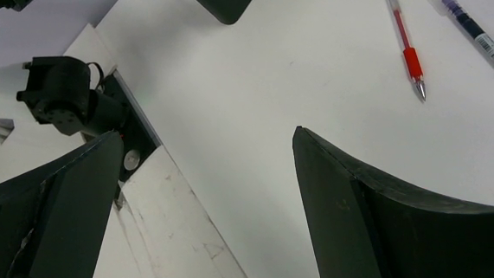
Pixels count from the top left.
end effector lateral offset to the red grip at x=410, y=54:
Right: 7.3in.
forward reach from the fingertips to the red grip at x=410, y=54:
5.9in.
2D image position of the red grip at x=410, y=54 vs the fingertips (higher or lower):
Higher.
